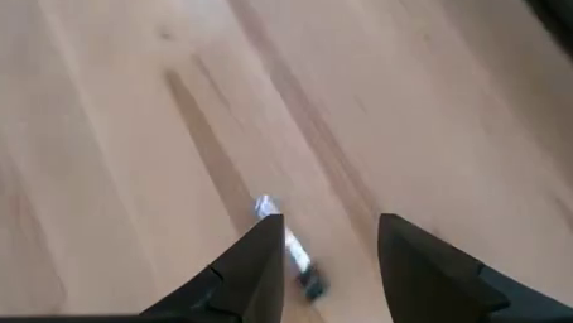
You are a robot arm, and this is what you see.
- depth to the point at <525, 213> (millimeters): 142
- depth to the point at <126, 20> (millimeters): 204
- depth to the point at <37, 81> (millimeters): 216
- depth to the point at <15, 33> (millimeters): 224
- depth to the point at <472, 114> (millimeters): 151
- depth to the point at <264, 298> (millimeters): 74
